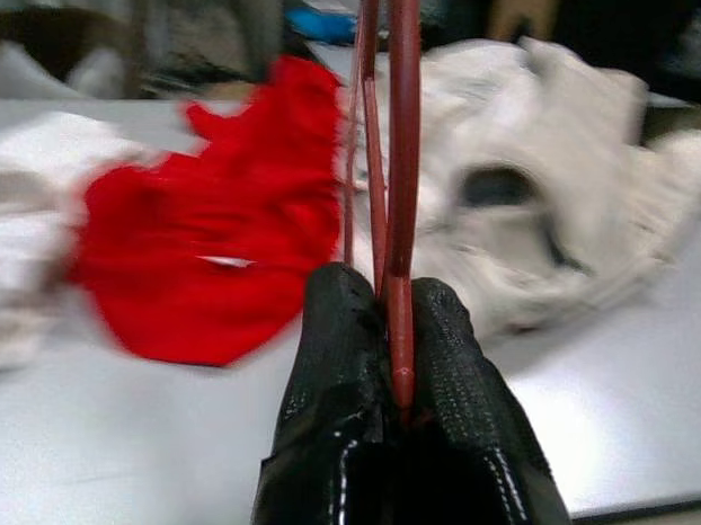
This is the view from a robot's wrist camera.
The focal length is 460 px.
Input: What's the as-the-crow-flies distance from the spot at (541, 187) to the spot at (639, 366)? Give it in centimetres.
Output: 12.2 cm.
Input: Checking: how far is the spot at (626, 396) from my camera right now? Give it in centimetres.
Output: 25.6 cm.
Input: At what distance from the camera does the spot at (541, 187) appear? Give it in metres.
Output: 0.300 m.
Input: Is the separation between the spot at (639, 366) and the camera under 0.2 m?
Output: No.
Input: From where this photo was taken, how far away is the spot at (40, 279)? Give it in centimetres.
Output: 26.5 cm.
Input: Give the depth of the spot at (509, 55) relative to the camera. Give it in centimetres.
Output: 46.6 cm.
